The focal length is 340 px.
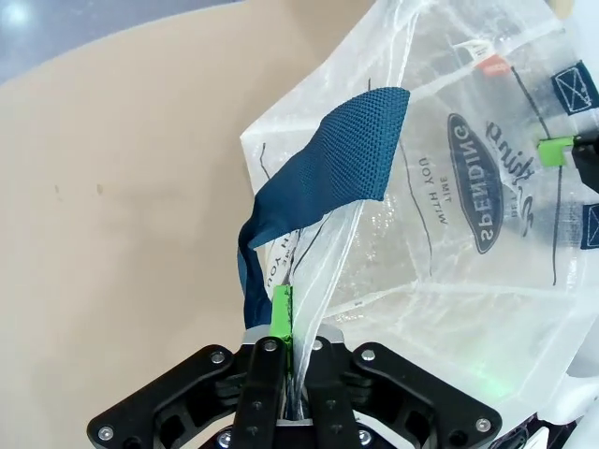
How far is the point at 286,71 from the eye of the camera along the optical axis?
417mm

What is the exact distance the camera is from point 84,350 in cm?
34.7

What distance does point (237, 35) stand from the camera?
15.78 inches

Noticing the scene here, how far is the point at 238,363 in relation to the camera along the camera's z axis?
106mm

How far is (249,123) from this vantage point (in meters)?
0.406

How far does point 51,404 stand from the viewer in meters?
0.327

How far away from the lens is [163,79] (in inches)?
14.88

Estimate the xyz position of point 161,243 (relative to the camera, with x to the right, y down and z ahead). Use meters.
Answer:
(-0.153, 0.014, 0.377)

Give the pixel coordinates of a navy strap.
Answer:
(328, 178)

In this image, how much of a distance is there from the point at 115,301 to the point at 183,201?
14.6cm

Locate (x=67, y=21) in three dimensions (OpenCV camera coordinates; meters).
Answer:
(-0.319, -0.300, 0.339)

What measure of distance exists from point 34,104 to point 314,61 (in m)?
0.388

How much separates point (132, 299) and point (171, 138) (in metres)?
0.198

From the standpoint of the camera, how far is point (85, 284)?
13.84 inches

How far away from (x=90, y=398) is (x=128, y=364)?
7.9cm
